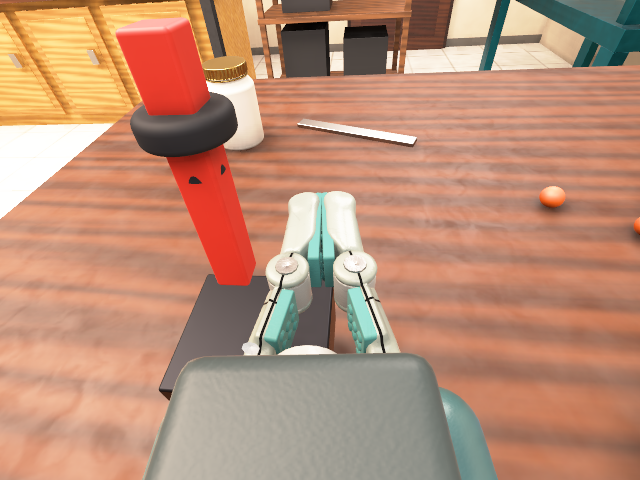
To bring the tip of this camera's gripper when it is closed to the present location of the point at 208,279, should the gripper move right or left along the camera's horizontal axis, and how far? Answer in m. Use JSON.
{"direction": "left", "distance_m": 0.087}

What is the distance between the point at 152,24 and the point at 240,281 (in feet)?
0.379

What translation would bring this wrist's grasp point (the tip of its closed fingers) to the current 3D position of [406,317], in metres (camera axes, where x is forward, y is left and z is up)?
(0.191, -0.082, -0.079)

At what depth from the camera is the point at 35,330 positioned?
32.6cm

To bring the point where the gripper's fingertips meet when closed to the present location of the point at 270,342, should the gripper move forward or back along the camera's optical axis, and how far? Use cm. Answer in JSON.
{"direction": "back", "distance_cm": 4.0}

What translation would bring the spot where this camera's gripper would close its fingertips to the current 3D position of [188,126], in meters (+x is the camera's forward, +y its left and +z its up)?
(-0.011, 0.045, 0.033)

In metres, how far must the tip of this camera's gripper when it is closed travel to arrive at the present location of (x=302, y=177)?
0.384

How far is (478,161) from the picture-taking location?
0.494 m

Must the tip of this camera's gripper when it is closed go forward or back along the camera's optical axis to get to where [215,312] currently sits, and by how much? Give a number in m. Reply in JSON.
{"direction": "forward", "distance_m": 0.109}

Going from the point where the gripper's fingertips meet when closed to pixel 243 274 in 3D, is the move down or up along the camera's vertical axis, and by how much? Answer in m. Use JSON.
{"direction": "down", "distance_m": 0.023}

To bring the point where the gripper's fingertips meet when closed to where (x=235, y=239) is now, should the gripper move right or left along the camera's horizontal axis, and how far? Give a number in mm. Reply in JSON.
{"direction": "left", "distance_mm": 41}

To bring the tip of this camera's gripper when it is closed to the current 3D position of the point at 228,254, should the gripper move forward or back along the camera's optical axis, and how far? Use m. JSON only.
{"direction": "forward", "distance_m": 0.040}

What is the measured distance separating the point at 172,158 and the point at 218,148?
0.018 m

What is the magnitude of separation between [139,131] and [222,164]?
3.4 centimetres

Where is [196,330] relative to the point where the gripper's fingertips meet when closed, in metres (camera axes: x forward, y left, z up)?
(0.100, 0.084, -0.066)

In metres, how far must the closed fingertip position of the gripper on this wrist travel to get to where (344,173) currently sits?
0.387

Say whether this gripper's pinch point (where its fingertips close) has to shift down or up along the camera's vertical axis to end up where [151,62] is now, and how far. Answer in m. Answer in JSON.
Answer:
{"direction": "up", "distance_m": 0.051}

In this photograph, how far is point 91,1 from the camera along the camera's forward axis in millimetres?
2080

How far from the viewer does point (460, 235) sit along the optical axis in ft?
1.261

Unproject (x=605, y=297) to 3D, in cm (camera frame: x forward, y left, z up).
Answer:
(31.3, -27.4, -5.5)
